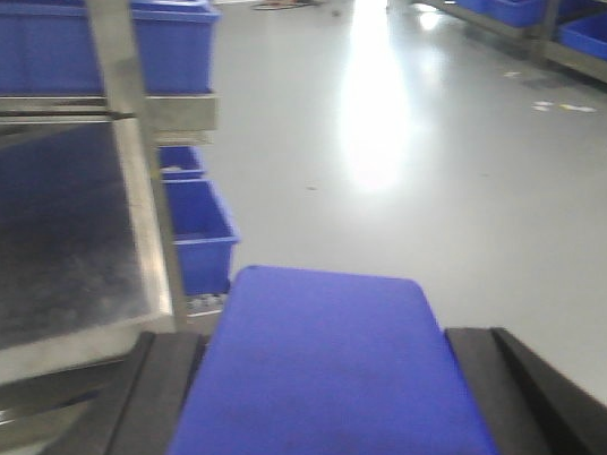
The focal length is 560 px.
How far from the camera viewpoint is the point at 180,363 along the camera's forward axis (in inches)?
3.91

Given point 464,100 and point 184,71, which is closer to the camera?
point 184,71

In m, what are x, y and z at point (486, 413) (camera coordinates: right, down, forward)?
(0.029, 0.030, 0.089)

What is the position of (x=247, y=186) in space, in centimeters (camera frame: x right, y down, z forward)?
(-23.1, -17.2, 231.2)

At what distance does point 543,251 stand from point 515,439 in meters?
1.91

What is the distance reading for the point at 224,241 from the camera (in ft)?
4.39

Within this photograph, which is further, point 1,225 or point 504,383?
point 1,225

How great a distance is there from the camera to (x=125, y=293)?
1.764ft

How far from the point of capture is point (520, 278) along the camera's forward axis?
1.72 m

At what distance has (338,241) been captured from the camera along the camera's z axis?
1947 mm

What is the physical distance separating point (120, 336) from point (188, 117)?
0.65m

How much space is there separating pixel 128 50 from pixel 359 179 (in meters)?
1.47

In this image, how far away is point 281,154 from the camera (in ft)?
8.34

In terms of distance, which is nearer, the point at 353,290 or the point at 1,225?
the point at 353,290

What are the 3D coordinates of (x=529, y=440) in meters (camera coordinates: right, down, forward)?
(0.034, 0.032, 0.085)

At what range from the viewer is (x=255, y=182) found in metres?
2.33

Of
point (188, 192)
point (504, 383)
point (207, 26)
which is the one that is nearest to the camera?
point (504, 383)

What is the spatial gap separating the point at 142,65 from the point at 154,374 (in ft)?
3.29

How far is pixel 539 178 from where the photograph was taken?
222.5cm

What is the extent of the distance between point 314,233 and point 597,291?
92.0 centimetres

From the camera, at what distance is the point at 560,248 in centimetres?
183.7

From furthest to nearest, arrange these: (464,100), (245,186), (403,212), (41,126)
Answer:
1. (464,100)
2. (245,186)
3. (403,212)
4. (41,126)

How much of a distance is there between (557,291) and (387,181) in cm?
83.4
